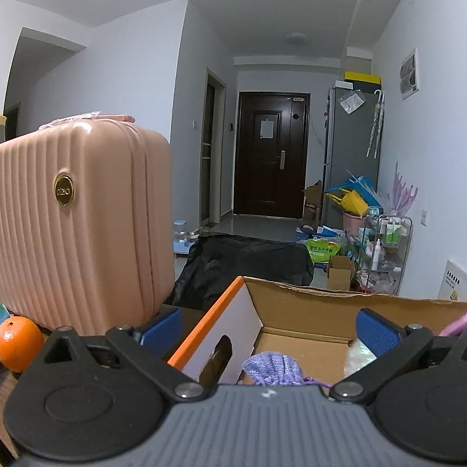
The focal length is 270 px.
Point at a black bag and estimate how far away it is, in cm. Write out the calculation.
Pixel: (242, 263)
Endpoints: (183, 268), (310, 284)
Apparent size = √((310 − 183)² + (284 − 268)²) = 128 px
Actual size ≈ 49.0 cm
Distance = focal length × actual size ÷ apparent size = 270 × 49.0 ÷ 128 = 103.4 cm
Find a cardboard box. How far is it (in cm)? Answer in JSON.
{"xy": [308, 303], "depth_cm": 29.6}
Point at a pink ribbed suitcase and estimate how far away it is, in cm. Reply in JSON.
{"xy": [74, 226], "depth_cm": 18.5}
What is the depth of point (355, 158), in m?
2.539
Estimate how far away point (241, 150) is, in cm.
431.7
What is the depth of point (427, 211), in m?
1.422
